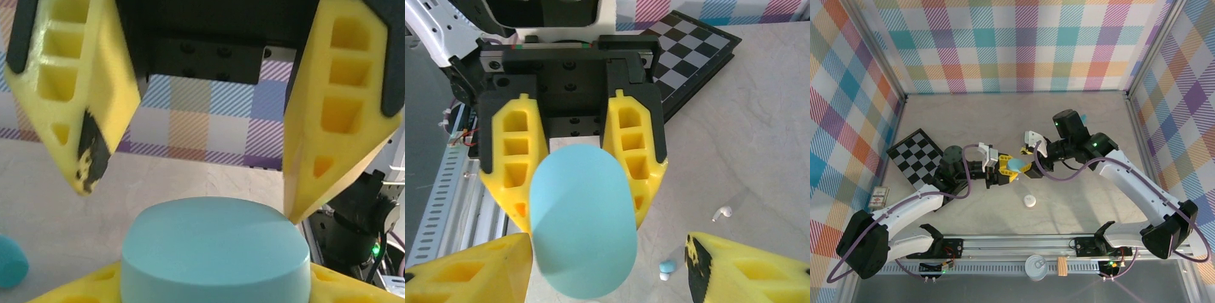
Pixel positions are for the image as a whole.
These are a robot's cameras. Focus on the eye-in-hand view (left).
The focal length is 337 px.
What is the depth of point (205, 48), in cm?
14.1
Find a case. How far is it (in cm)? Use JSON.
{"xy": [213, 279], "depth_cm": 5.8}
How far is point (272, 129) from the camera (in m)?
0.737
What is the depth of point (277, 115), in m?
0.723
